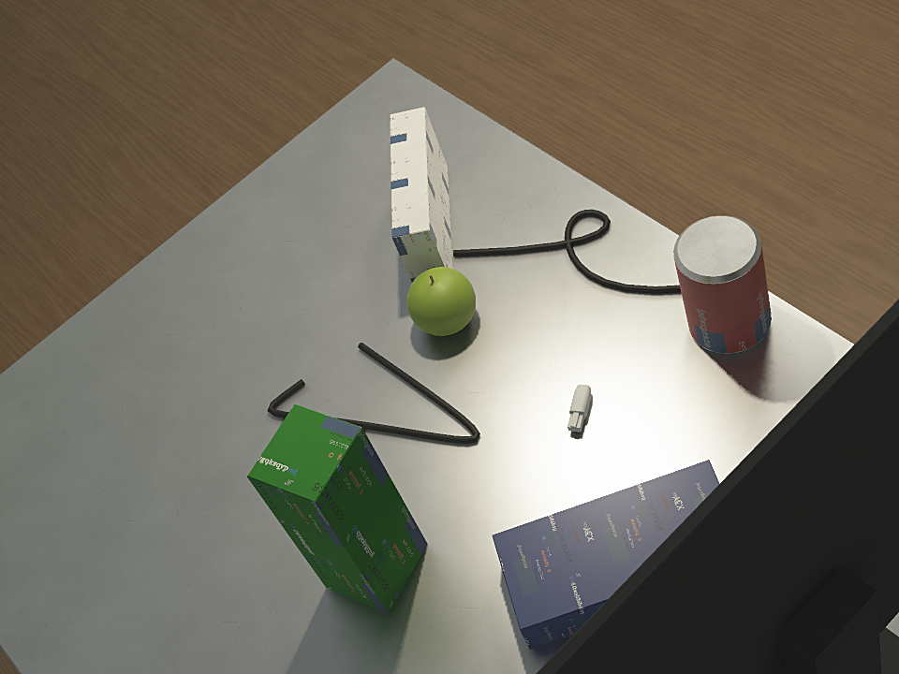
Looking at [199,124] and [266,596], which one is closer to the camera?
[266,596]

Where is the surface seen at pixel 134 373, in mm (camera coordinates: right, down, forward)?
(-319, 36, 1448)

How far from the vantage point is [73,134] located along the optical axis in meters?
2.731

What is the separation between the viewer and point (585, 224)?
141.1cm

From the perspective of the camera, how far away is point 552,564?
1.155m

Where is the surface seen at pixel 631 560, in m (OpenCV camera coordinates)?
(0.145, 0.178, 1.139)

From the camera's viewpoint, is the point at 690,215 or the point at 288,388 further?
the point at 690,215

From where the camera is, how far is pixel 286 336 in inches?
56.09

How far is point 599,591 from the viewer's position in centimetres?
113.0

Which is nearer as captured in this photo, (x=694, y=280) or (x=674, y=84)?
(x=694, y=280)

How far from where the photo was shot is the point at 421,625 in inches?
47.04

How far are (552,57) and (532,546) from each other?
4.924 ft

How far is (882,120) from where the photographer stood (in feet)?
7.325

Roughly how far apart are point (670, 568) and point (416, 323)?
702 mm

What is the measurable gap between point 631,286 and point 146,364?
49.6 cm

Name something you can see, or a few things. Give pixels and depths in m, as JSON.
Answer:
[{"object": "plug", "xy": [579, 407], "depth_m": 1.267}]

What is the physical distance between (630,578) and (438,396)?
669 millimetres

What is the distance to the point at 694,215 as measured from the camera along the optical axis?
2.216 metres
